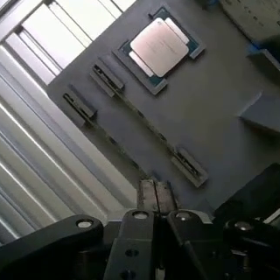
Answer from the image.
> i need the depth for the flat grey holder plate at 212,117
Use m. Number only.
0.322
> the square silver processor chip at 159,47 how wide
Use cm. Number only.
4.9
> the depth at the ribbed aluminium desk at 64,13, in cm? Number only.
33.3
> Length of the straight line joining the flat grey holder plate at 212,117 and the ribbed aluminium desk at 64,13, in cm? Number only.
17.3
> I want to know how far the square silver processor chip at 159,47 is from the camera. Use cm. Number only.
30.7
